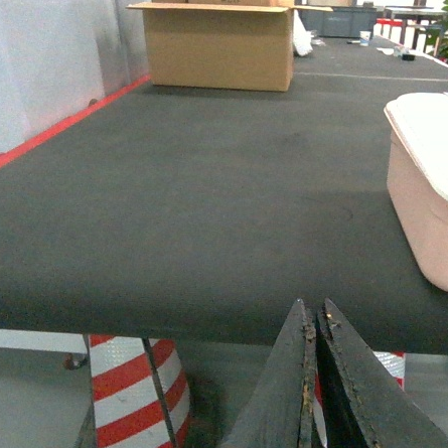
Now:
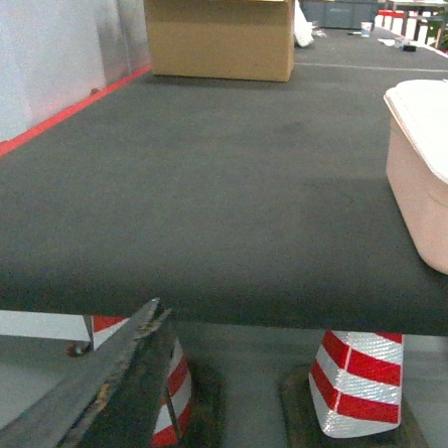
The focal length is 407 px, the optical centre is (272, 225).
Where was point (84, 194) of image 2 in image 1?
[80, 209]
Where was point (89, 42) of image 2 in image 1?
[87, 53]
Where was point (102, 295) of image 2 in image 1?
[97, 314]
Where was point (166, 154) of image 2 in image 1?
[164, 167]
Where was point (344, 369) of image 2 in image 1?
hidden
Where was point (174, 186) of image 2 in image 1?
[172, 200]
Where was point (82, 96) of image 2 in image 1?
[80, 107]
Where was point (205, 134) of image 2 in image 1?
[204, 146]
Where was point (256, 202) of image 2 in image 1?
[255, 217]
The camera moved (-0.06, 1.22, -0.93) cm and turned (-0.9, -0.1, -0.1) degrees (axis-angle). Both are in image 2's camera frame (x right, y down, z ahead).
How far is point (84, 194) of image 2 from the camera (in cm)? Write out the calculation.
Match in image 1: (80, 209)
Lens distortion: small
Corrected for the turn = (80, 209) rotated by (0.9, 0.1, 0.1) degrees = (81, 202)
Shift in y = 202 - 194 = 8 px, too small to triangulate
Estimated depth ~ 63.0 cm
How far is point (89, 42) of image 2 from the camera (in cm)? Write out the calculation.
Match in image 1: (87, 53)
Lens distortion: small
Corrected for the turn = (87, 53) rotated by (0.9, 0.1, 0.1) degrees = (87, 45)
Shift in y = 45 - 42 = 3 px, too small to triangulate
Estimated depth ~ 112.7 cm
